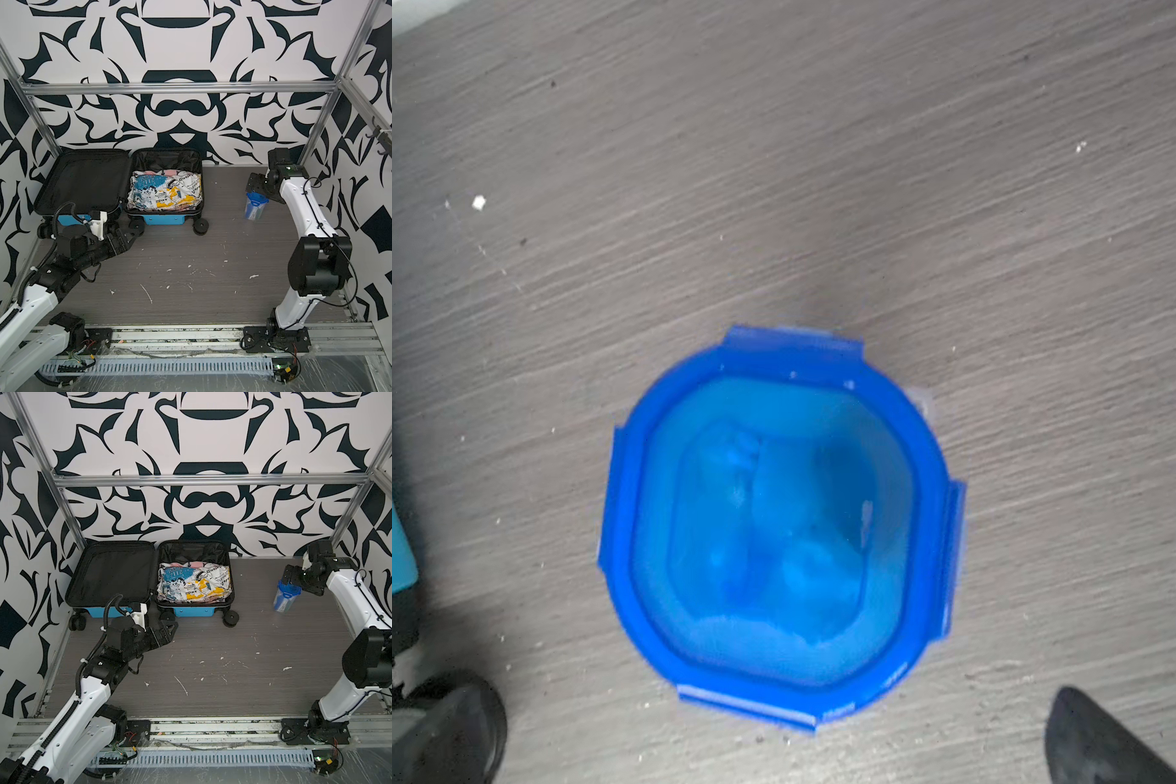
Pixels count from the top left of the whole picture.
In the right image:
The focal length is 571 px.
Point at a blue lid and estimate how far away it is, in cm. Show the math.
Position in the image: (777, 527)
Opposite edges: (605, 502), (959, 551)
Size in pixels = √((959 - 605)² + (551 - 502)²) = 357 px
Real size ≈ 8.4 cm
Depth = focal length × real size / size in pixels = 571 × 8.4 / 357 = 13.4 cm
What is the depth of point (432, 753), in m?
0.08
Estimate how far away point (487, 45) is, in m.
0.33
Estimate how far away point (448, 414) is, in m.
0.32
